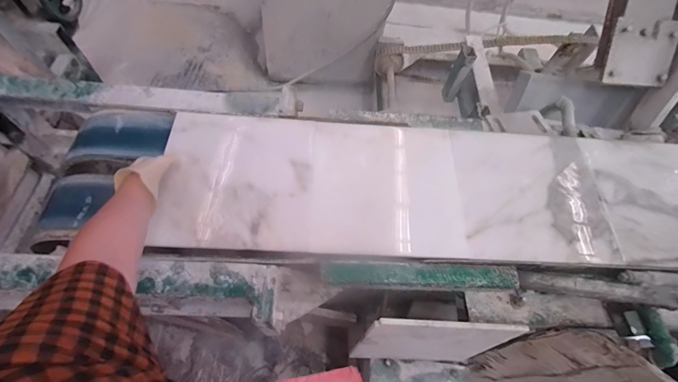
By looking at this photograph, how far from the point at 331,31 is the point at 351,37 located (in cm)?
9.5

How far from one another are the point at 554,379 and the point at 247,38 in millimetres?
2110

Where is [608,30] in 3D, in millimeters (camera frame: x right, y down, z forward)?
(682, -406, 839)

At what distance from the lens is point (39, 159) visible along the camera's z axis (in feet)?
3.891

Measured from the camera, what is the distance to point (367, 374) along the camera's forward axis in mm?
865

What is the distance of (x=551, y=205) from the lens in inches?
27.24

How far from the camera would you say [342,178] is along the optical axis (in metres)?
0.693

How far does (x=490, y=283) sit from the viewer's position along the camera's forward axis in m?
0.609

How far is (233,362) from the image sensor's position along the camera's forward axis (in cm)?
120.1

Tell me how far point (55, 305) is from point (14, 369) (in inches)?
3.39

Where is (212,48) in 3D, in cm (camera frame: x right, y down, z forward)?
(-77.3, -87.2, 202.6)

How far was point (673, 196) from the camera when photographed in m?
0.718

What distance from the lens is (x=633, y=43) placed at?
2.733 feet

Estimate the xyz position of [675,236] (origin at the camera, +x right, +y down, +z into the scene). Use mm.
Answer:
(682, 93, 672)

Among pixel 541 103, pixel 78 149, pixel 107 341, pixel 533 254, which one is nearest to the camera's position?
pixel 107 341

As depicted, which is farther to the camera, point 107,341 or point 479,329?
point 479,329

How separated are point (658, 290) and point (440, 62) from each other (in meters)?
1.532

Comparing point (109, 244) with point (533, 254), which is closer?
point (109, 244)

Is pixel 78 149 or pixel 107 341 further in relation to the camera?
pixel 78 149

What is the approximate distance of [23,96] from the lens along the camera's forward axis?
772 millimetres

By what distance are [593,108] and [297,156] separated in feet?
3.046

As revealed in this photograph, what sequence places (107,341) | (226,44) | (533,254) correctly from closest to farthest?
(107,341)
(533,254)
(226,44)

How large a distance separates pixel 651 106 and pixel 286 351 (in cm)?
133.3
